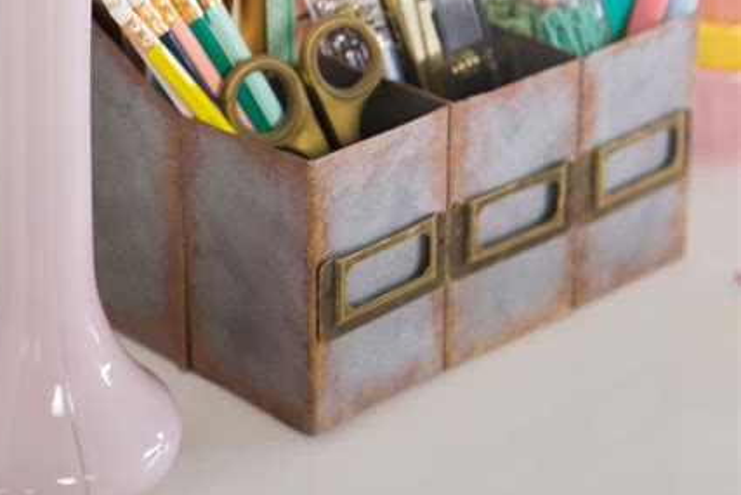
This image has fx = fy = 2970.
- How far does the camera sit from the scissors @ (311, 92)?
- approximately 1.43 metres
- How much depth separates pixel (271, 308) from pixel (721, 4)?
- approximately 0.27 metres
- Need depth of the brass label holder @ (391, 297) from the camera.
- approximately 1.42 metres
- What is the distance between the galvanized metal organizer @ (391, 221) and pixel (150, 188), measured point to point?
- approximately 0.12 metres
- What is the depth value of the galvanized metal organizer @ (391, 221)?
- approximately 1.41 metres
- How far does pixel (150, 188) lie from the point of view of this shot?
- approximately 1.44 metres
